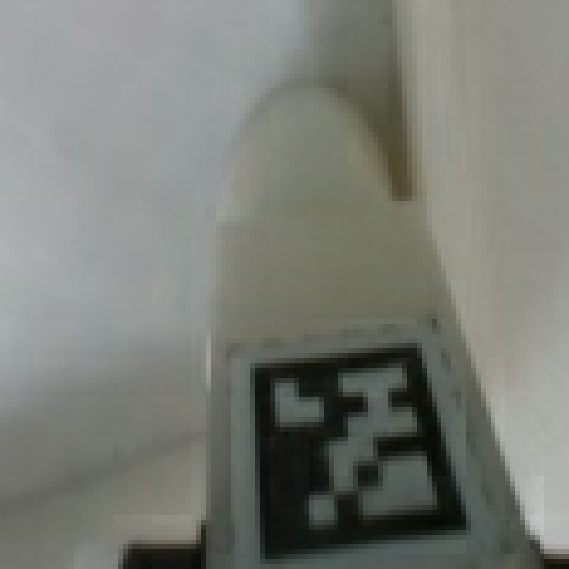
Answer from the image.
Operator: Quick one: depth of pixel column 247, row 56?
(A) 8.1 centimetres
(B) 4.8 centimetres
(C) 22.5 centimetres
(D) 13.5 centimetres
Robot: D
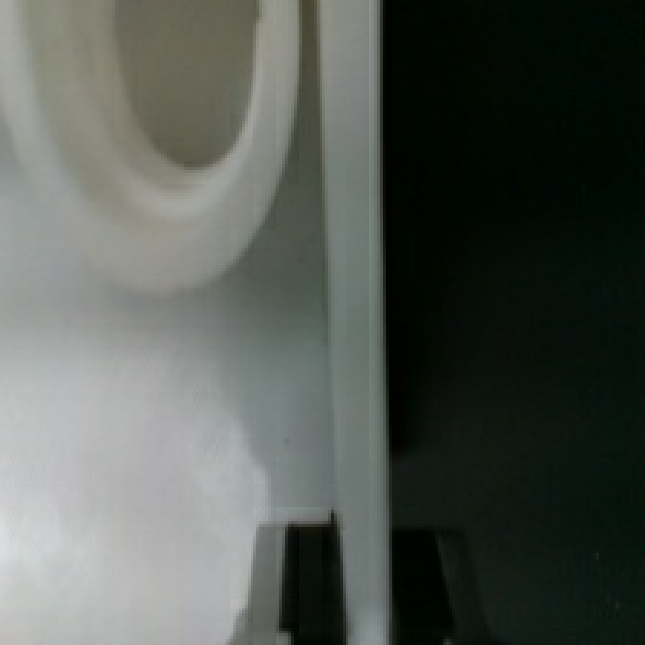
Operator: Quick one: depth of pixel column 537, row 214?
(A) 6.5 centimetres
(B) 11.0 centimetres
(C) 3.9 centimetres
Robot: B
